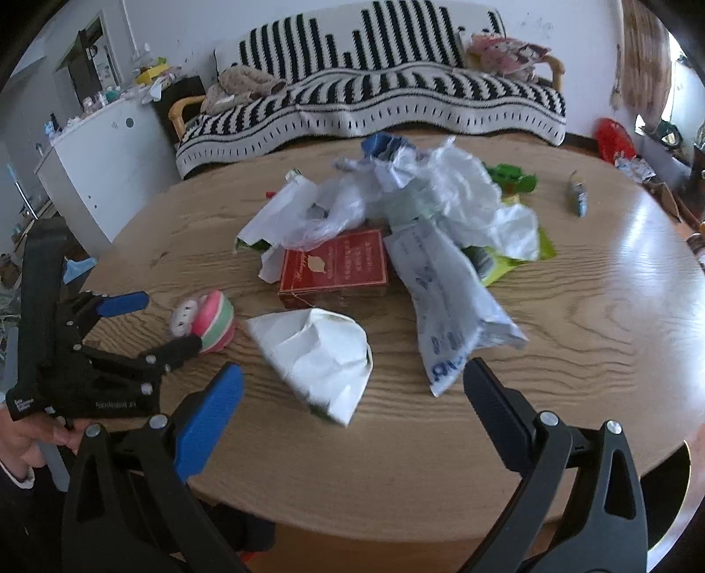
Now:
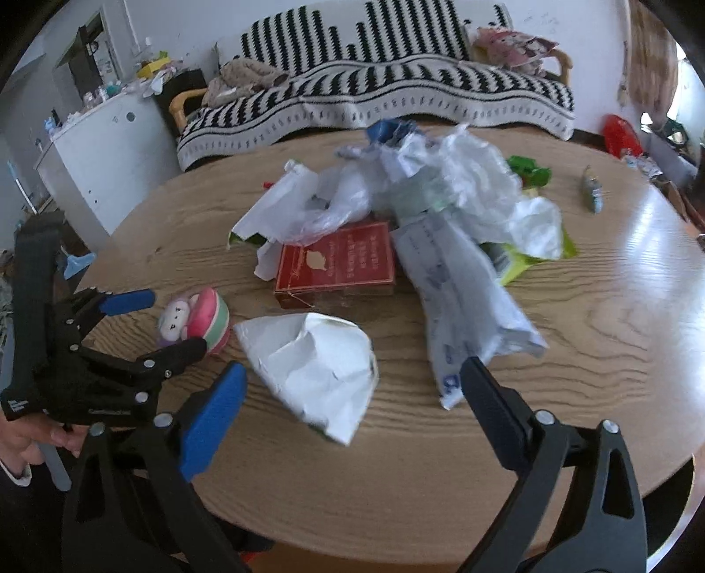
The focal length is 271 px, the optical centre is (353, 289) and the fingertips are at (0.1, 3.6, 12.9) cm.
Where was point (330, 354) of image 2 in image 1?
[331, 344]
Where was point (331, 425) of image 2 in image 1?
[333, 405]
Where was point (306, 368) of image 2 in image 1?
[312, 355]
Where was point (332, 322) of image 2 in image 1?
[333, 318]
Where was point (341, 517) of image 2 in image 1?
[341, 497]
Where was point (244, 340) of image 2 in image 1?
[256, 332]
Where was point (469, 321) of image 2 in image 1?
[453, 316]
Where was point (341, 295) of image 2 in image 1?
[340, 295]
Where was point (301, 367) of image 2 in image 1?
[307, 354]
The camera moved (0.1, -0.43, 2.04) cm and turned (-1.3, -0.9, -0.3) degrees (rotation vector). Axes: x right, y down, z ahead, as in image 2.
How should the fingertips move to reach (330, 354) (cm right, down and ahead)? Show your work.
Match in image 1: (331, 344)
Lens distortion: small
Corrected for the turn = (331, 344) rotated by (1.3, 0.9, 0.3) degrees = (335, 337)
Shift in y = 337 - 354 = -17 px
Pixels from centre = 337 - 289 = 48 px
Depth = (focal length * move down - pixels from centre * move ahead) / shift = (271 * (-0.43) - 48 * 2.04) / (-17) = (-116.53 - 97.92) / (-17) = -214.45 / (-17) = 12.6 cm
Right of the camera = (x - centre x) * depth / focal length = (330 - 353) * 12.6 / 271 = -1.1 cm
Down from the camera = (y - centre y) * depth / focal length = (354 - 289) * 12.6 / 271 = 3.0 cm
Offset = (right, down, depth) - fingertips = (-1.1, 3.0, 12.6) - (0.1, 3.6, 12.9) = (-1.2, -0.6, -0.3) cm
Is that point where the fingertips would close? yes
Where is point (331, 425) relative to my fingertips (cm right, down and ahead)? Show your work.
Match in image 1: (333, 405)
Lens distortion: too large to triangulate
Depth ≈ 11.0 cm
Right of the camera ≈ -1.0 cm
Down from the camera ≈ 6.1 cm
Offset = (right, down, depth) - fingertips = (-1.0, 6.1, 11.0) - (0.1, 3.6, 12.9) = (-1.1, 2.5, -1.9) cm
Is that point where the fingertips would close? no
